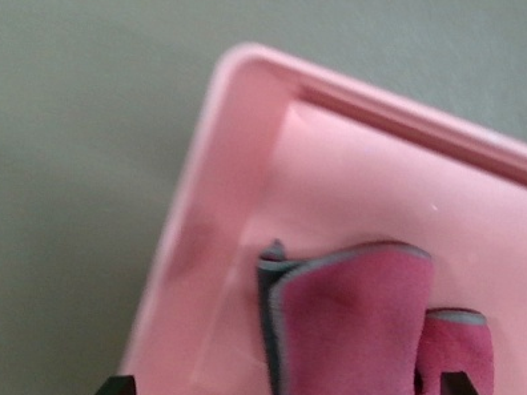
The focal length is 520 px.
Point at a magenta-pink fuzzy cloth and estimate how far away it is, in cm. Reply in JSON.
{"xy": [354, 383], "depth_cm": 27.4}
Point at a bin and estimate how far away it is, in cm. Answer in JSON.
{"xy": [482, 206], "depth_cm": 28.2}
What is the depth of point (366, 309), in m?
0.273
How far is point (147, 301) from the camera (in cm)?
20.1
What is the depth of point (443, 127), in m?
0.193
